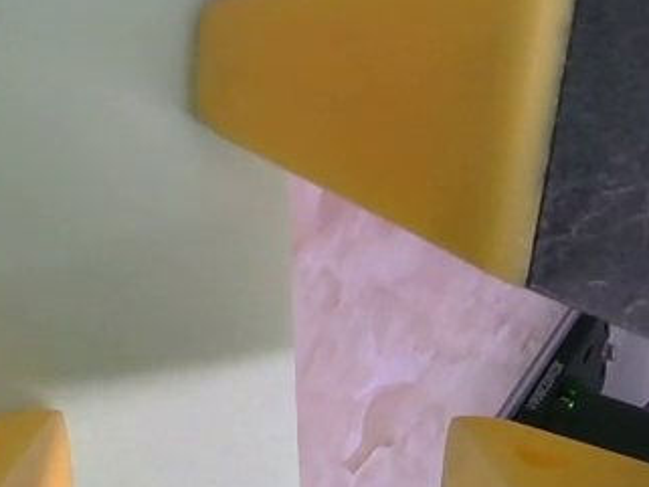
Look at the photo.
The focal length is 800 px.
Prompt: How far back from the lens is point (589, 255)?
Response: 7.6 centimetres

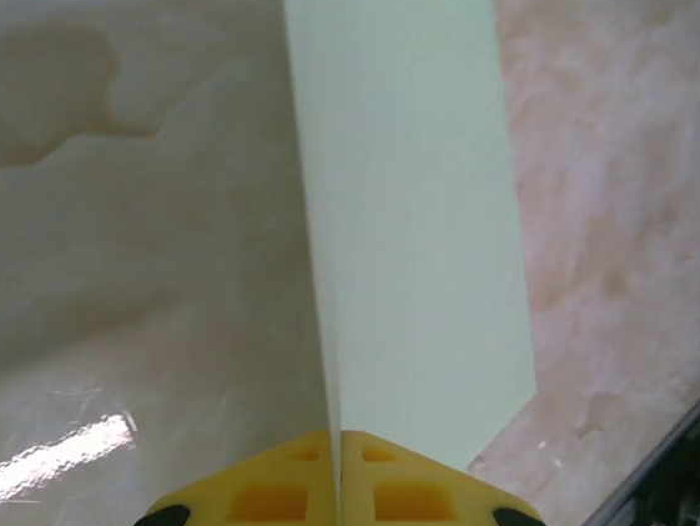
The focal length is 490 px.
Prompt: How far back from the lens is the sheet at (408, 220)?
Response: 17.3 centimetres

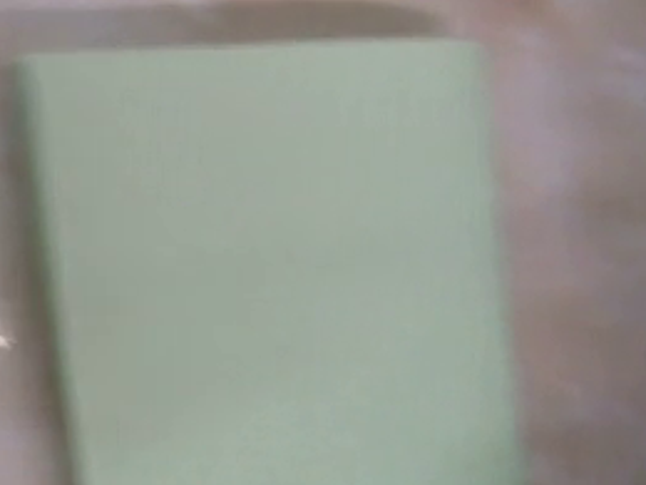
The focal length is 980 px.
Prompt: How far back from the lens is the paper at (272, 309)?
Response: 17.4 centimetres

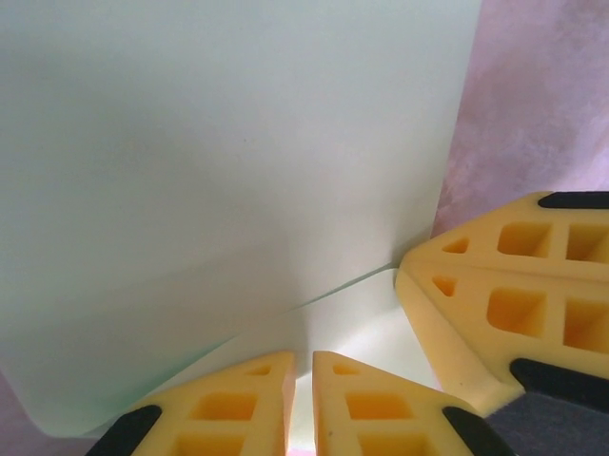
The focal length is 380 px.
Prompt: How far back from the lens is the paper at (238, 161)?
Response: 6.6 centimetres

